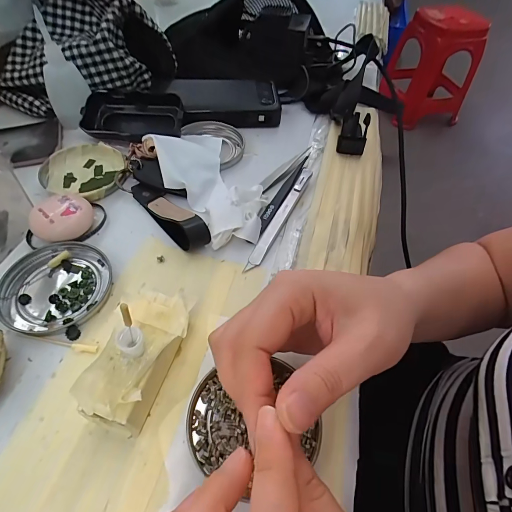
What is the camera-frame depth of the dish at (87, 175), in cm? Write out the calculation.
Opposite edges: (39, 169), (124, 168)
Real span across the line of sight ≈ 8.5 cm
Span in pixels = √((124 - 39)² + (169 - 168)²) = 85 px
Focal length ≈ 330 px
Depth = focal length · real span / span in pixels = 330 · 8.5 / 85 = 33.0 cm
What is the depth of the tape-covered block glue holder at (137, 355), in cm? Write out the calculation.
Opposite edges: (160, 293), (100, 422)
Real span across the line of sight ≈ 8.9 cm
Span in pixels = √((160 - 100)² + (422 - 293)²) = 142 px
Depth = focal length · real span / span in pixels = 330 · 8.9 / 142 = 20.7 cm
